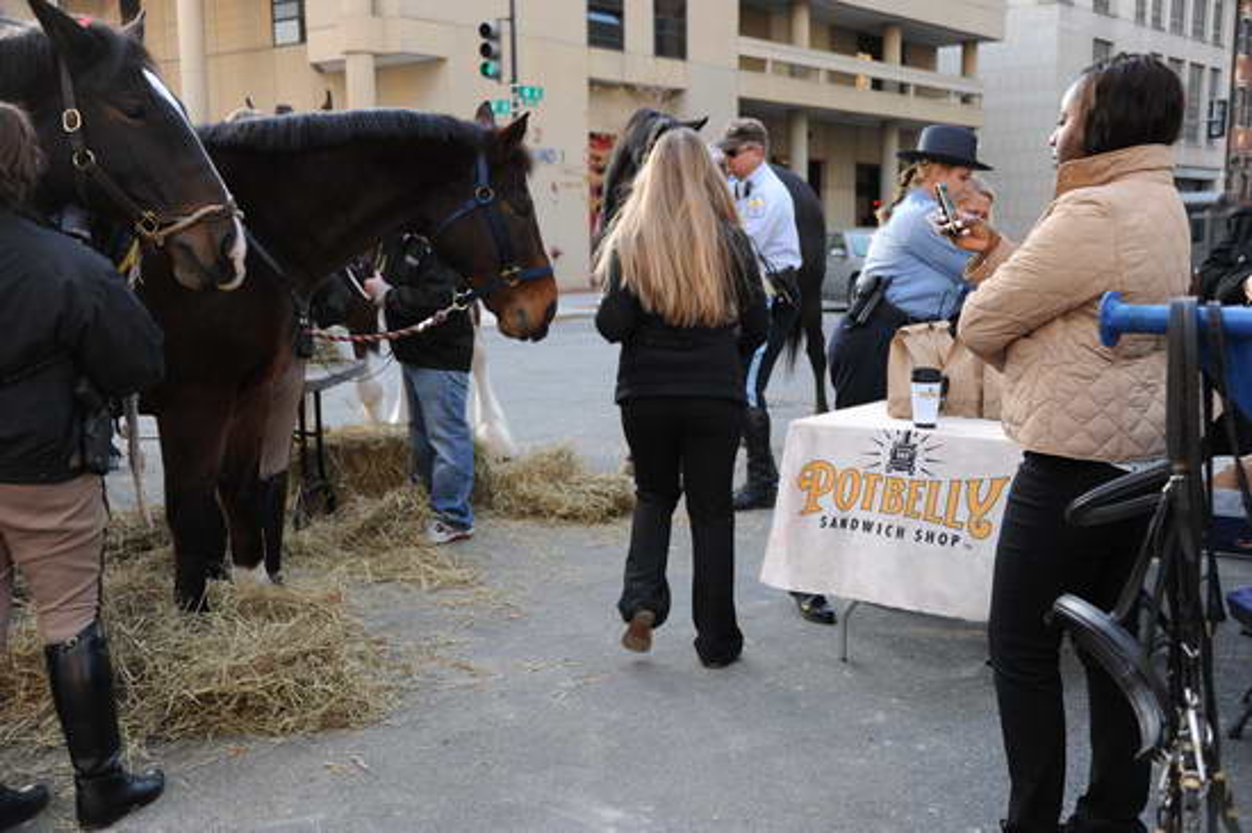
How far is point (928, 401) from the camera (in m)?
3.97
